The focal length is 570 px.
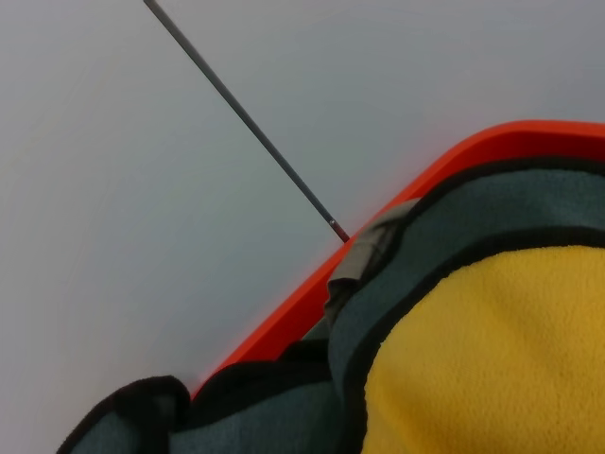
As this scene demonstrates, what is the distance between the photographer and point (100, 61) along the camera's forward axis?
0.266m

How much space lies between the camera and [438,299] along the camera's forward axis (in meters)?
0.235

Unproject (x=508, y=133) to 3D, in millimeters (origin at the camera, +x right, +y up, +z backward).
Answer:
(119, 54, -326)

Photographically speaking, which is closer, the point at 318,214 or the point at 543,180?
the point at 543,180

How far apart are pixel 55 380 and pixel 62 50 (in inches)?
6.70

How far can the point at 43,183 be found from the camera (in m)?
0.275

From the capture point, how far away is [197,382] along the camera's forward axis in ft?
1.115

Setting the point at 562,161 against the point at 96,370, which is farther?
the point at 96,370

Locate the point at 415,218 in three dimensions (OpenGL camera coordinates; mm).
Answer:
(61, 5, -293)

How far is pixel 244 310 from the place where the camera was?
1.094ft

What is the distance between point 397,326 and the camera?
0.778ft

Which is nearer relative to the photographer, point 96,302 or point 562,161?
point 562,161

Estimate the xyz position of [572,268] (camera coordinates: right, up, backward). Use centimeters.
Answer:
(9.7, -1.4, -20.3)

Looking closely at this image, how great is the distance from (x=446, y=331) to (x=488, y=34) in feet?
0.636

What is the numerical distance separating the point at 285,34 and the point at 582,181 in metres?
0.154

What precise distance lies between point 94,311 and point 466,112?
9.37 inches

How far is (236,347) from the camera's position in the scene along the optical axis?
1.096 feet

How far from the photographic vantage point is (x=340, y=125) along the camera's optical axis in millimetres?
317

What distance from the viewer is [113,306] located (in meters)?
0.307

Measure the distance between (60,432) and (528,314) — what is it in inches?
10.03

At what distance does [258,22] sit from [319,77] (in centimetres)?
4.3
